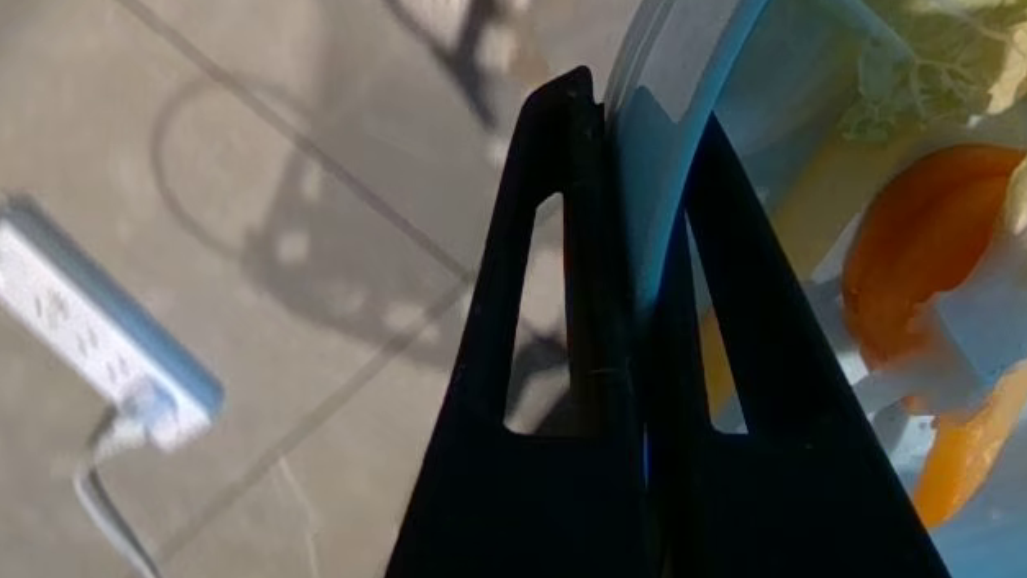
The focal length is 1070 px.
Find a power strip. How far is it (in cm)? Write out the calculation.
Pixel: (22, 256)
Opposite edges: (63, 357), (125, 292)
Size in pixels = sqrt((125 - 63)^2 + (357 - 292)^2) = 90 px
Real size: about 6.4 cm
Distance from the camera = focal length * real size / size in pixels = 1070 * 6.4 / 90 = 76.1 cm
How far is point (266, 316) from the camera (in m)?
0.791
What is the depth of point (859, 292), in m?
0.132
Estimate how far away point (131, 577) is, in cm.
93.1
